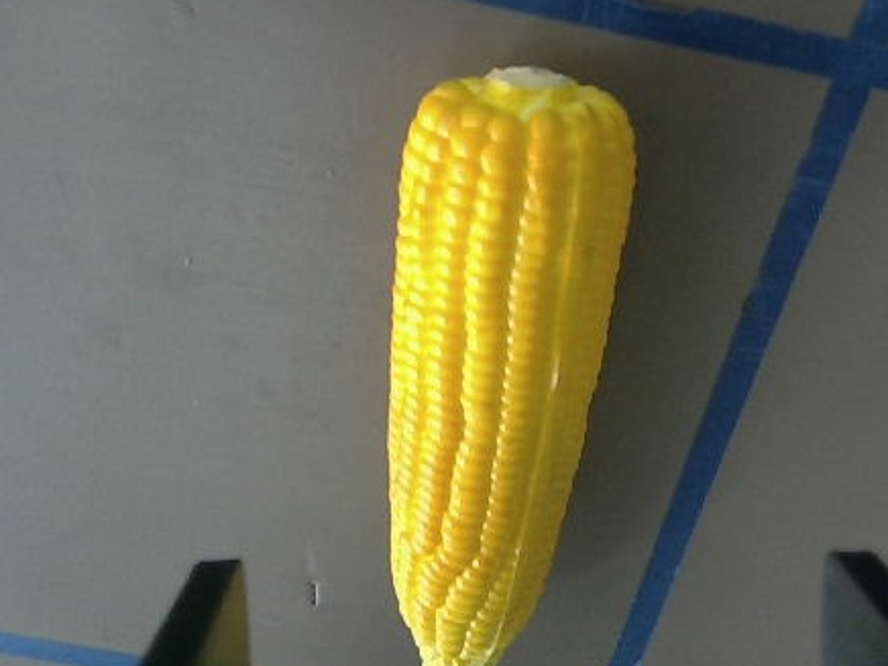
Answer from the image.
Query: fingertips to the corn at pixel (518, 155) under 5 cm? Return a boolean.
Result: False
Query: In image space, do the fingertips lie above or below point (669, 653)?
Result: Above
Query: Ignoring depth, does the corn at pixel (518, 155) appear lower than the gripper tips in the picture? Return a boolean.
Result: False
